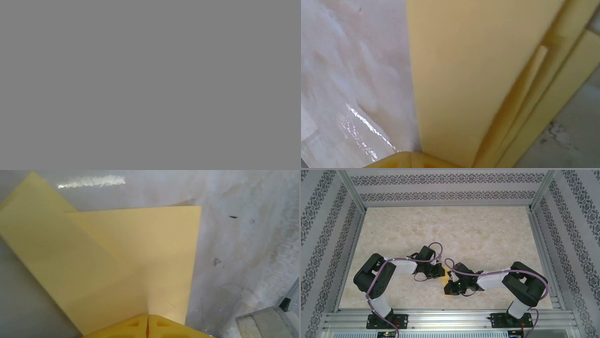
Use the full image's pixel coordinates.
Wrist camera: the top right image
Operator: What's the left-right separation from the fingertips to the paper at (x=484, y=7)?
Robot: 1.4 centimetres right
